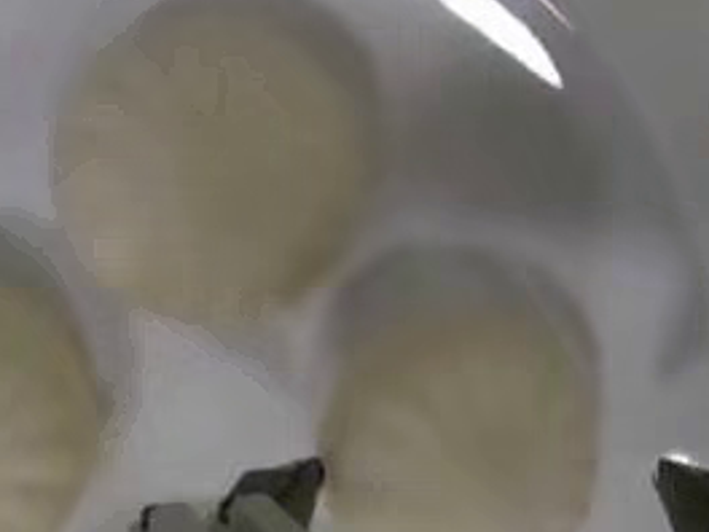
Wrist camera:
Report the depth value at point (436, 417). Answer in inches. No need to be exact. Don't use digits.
Ten inches.

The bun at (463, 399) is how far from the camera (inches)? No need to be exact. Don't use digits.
Ten inches.

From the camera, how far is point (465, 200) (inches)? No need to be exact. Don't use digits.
Ten inches.

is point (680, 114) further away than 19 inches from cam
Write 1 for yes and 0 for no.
0

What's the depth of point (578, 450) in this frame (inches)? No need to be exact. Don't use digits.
Ten inches.

